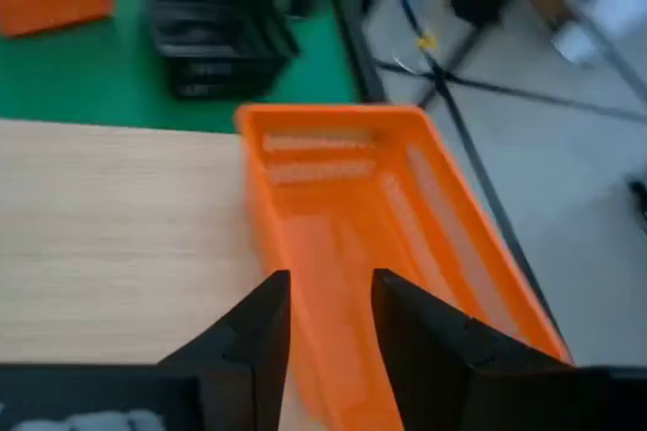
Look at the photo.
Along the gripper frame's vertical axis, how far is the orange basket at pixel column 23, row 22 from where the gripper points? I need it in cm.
up by 9.3
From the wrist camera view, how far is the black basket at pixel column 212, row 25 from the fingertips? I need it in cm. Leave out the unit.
34.5
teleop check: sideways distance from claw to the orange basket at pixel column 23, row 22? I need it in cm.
left by 21.5
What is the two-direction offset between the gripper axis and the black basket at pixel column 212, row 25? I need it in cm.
left by 8.9 and up by 9.9
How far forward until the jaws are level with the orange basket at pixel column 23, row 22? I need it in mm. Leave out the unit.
227
